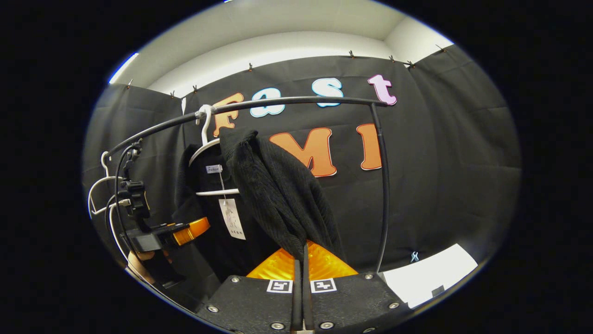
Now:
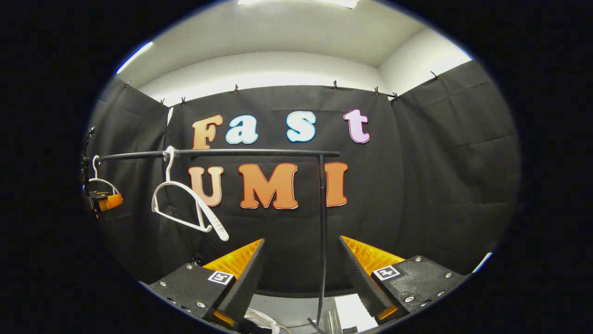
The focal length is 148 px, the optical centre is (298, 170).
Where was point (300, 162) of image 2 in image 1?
[334, 126]
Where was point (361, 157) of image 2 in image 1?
[391, 119]
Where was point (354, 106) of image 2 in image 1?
[375, 72]
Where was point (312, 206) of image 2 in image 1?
[351, 171]
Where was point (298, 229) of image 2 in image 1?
[340, 197]
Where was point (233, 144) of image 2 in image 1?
[259, 117]
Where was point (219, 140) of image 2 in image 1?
[244, 116]
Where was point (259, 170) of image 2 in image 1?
[292, 138]
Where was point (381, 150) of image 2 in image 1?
[410, 113]
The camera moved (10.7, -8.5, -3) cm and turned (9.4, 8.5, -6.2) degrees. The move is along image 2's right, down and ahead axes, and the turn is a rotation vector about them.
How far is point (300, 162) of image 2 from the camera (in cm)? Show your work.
Match in image 1: (334, 126)
Lens distortion: too large to triangulate
Depth ≈ 100.3 cm
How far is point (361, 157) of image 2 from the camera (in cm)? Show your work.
Match in image 1: (391, 119)
Lens distortion: too large to triangulate
Depth ≈ 102.7 cm
